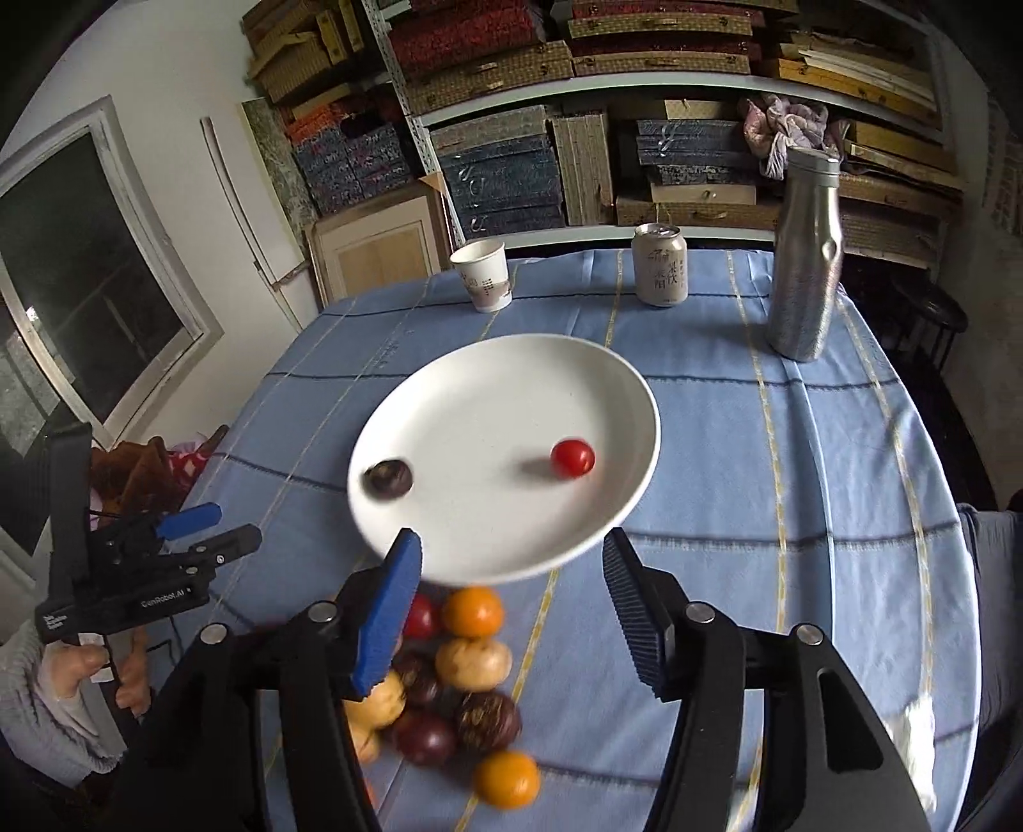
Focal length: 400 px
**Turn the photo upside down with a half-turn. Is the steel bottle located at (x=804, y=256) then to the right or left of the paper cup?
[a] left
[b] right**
a

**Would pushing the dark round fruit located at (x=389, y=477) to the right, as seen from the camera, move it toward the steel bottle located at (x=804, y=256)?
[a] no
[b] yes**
b

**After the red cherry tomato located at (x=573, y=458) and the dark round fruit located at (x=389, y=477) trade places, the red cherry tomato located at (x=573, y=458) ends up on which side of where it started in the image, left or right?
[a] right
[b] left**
b

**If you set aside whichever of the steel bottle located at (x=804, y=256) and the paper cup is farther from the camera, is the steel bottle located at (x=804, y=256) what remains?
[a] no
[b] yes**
b

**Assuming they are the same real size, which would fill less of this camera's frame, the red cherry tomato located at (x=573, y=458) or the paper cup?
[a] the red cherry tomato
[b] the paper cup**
b

